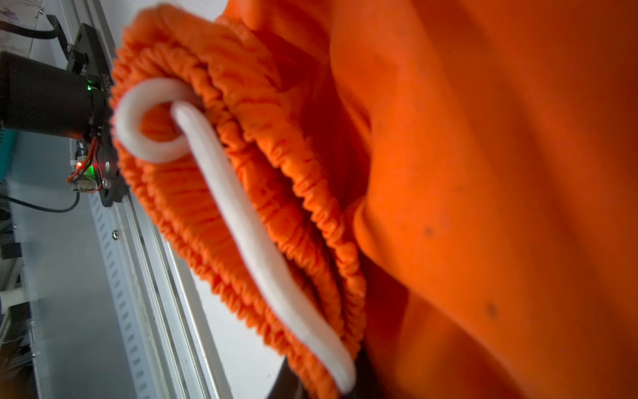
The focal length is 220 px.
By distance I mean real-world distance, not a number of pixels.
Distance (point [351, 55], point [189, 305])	201 mm
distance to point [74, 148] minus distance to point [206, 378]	78 mm
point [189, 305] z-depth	179 mm
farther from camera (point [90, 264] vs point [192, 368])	point [90, 264]
